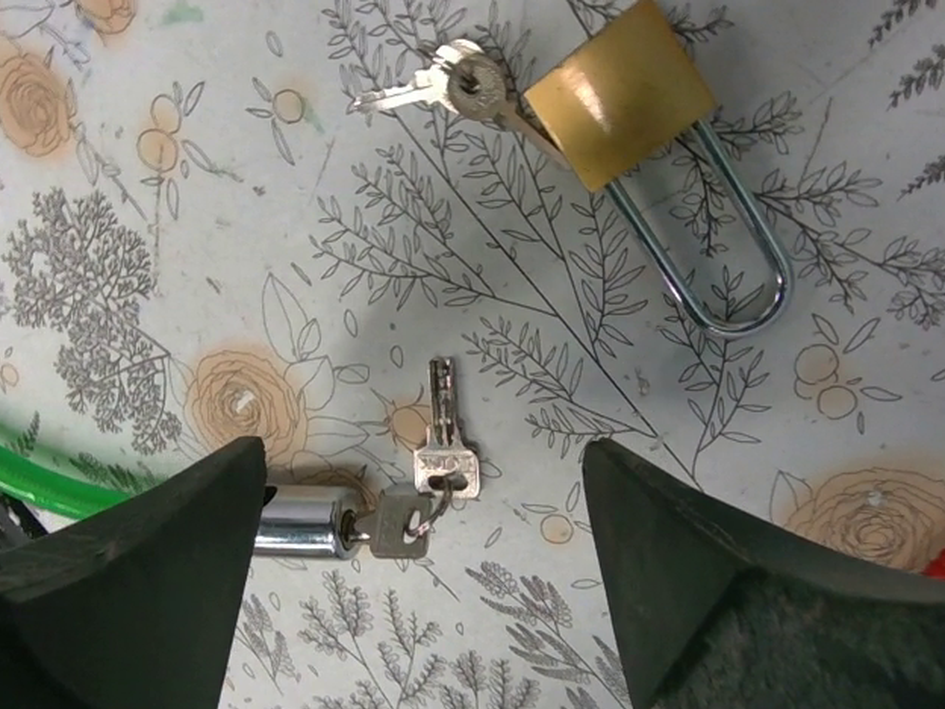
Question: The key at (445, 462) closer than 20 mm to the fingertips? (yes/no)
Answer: No.

